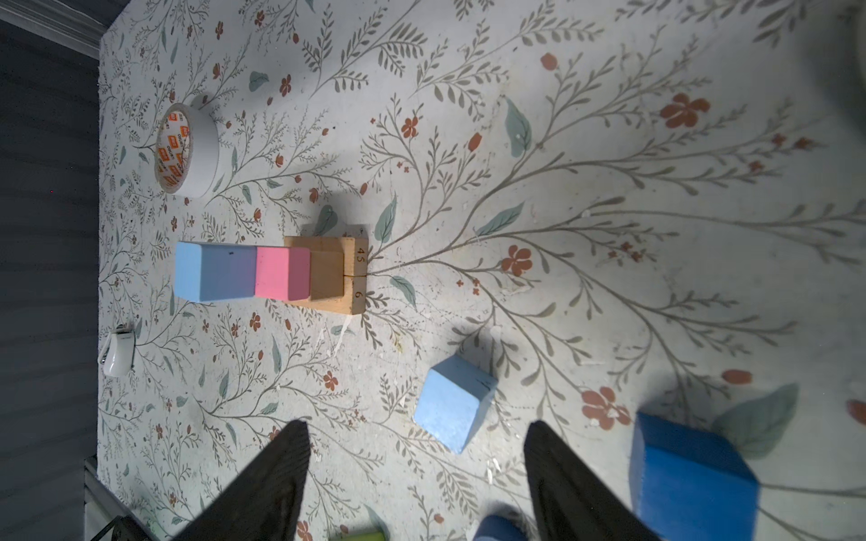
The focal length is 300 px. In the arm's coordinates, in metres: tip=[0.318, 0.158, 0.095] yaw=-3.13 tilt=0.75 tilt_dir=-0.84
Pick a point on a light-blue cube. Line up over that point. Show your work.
Light-blue cube: at (455, 399)
Spot straight below the gripper: (493, 371)
Offset right in the picture ≈ -0.011 m
Offset up in the picture ≈ -0.008 m
Picture right, in the arm's axes = (cos(yaw), sin(yaw)) = (cos(-3.13), sin(-3.13)) = (-1.000, -0.012)
Picture up, in the arm's axes = (-sin(yaw), cos(yaw)) = (0.012, -1.000)
Move = offset right · picture right + offset up · picture up = -0.011 · (-1.000, -0.012) + (-0.008) · (0.012, -1.000) = (0.011, 0.008) m
New position = tip + move = (0.318, 0.158) + (0.011, 0.008) = (0.329, 0.166) m
Distance to move = √(0.011² + 0.008²) = 0.014 m
Lined up before the move (within 0.02 m)? 0.014 < 0.02, so yes
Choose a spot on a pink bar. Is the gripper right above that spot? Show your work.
Pink bar: at (281, 263)
Spot straight below the gripper: (493, 371)
Offset right in the picture ≈ -0.102 m
Offset up in the picture ≈ 0.055 m
Picture right, in the arm's axes = (cos(yaw), sin(yaw)) = (cos(-3.13), sin(-3.13)) = (-1.000, -0.012)
Picture up, in the arm's axes = (-sin(yaw), cos(yaw)) = (0.012, -1.000)
Move = offset right · picture right + offset up · picture up = -0.102 · (-1.000, -0.012) + 0.055 · (0.012, -1.000) = (0.103, -0.054) m
New position = tip + move = (0.318, 0.158) + (0.103, -0.054) = (0.421, 0.104) m
Distance to move = √(0.103² + (-0.054)²) = 0.116 m
Lined up (within 0.02 m)? 0.116 ≥ 0.02, so no
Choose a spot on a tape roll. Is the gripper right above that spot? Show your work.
Tape roll: at (191, 132)
Spot straight below the gripper: (493, 371)
Offset right in the picture ≈ -0.292 m
Offset up in the picture ≈ 0.187 m
Picture right, in the arm's axes = (cos(yaw), sin(yaw)) = (cos(-3.13), sin(-3.13)) = (-1.000, -0.012)
Picture up, in the arm's axes = (-sin(yaw), cos(yaw)) = (0.012, -1.000)
Move = offset right · picture right + offset up · picture up = -0.292 · (-1.000, -0.012) + 0.187 · (0.012, -1.000) = (0.294, -0.183) m
New position = tip + move = (0.318, 0.158) + (0.294, -0.183) = (0.612, -0.025) m
Distance to move = √(0.294² + (-0.183)²) = 0.346 m
Lined up (within 0.02 m)? 0.346 ≥ 0.02, so no
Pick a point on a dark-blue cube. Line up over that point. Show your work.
Dark-blue cube: at (696, 489)
Spot straight below the gripper: (493, 371)
Offset right in the picture ≈ 0.077 m
Offset up in the picture ≈ -0.021 m
Picture right, in the arm's axes = (cos(yaw), sin(yaw)) = (cos(-3.13), sin(-3.13)) = (-1.000, -0.012)
Picture up, in the arm's axes = (-sin(yaw), cos(yaw)) = (0.012, -1.000)
Move = offset right · picture right + offset up · picture up = 0.077 · (-1.000, -0.012) + (-0.021) · (0.012, -1.000) = (-0.077, 0.020) m
New position = tip + move = (0.318, 0.158) + (-0.077, 0.020) = (0.241, 0.178) m
Distance to move = √((-0.077)² + 0.020²) = 0.080 m
Lined up before the move (within 0.02 m)? 0.080 ≥ 0.02, so no
